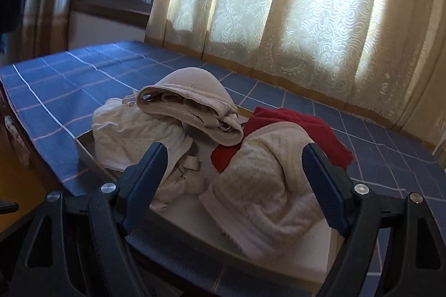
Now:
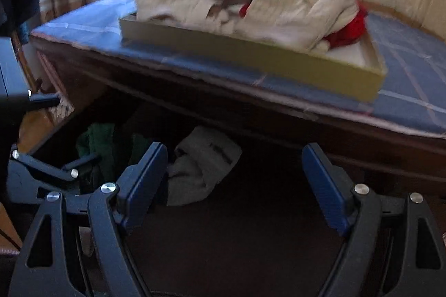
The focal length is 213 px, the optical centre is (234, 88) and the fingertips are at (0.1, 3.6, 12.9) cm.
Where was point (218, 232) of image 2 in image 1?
out of view
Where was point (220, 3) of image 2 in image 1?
[189, 147]
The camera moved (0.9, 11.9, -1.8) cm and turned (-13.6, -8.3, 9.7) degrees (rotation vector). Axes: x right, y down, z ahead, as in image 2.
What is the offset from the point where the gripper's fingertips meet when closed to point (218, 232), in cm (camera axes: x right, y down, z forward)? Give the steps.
In image 1: out of view, so can't triangulate
Estimated depth ~ 20.1 cm
Right of the camera ~ -1.7 cm
Down from the camera ~ 16.5 cm
Offset = (right, down, depth) - fingertips = (-1.7, 16.5, 20.1) - (0.1, 3.6, 12.9) = (-1.8, 12.9, 7.2) cm
Between the fingers? no
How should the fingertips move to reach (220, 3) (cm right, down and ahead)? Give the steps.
In image 1: (189, 147)
Lens distortion: too large to triangulate
Estimated depth ~ 23.1 cm
Right of the camera ~ -1.5 cm
Down from the camera ~ -9.8 cm
Offset = (right, down, depth) - fingertips = (-1.5, -9.8, 23.1) - (0.1, 3.6, 12.9) = (-1.6, -13.4, 10.2) cm
Between the fingers? no
